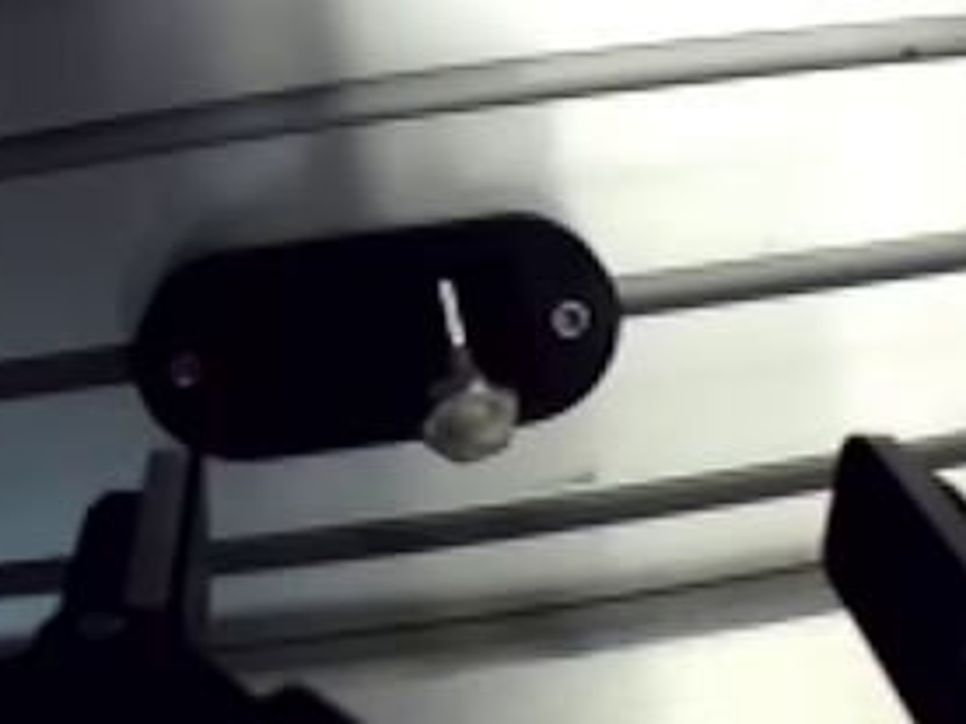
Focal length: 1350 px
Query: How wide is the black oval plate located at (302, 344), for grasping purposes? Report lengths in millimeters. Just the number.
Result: 43
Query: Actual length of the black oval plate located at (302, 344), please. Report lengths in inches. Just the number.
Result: 4
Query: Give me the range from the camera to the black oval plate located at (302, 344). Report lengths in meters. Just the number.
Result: 0.28
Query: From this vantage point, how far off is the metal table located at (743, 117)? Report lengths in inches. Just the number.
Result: 11
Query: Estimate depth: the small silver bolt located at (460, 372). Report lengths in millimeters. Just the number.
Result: 249
